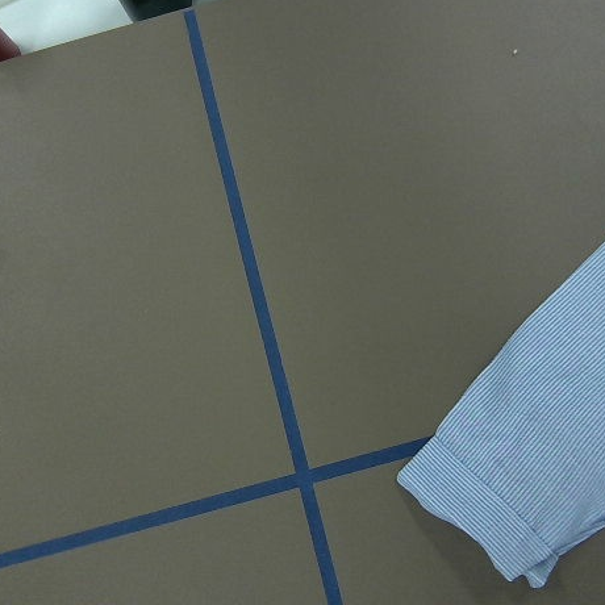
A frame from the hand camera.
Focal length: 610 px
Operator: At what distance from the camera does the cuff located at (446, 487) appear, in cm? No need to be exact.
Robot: 42 cm
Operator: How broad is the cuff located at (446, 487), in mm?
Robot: 32 mm
